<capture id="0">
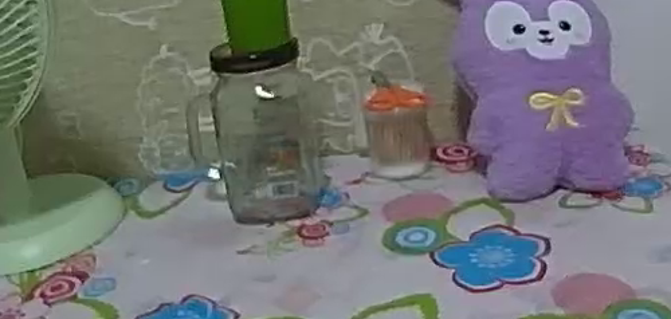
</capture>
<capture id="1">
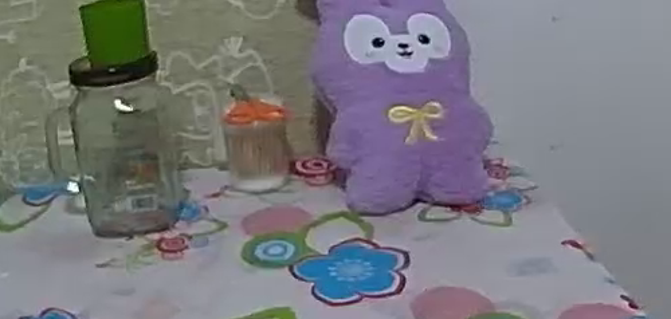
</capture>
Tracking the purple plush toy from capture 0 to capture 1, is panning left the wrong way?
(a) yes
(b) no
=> b
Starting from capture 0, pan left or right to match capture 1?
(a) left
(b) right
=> b
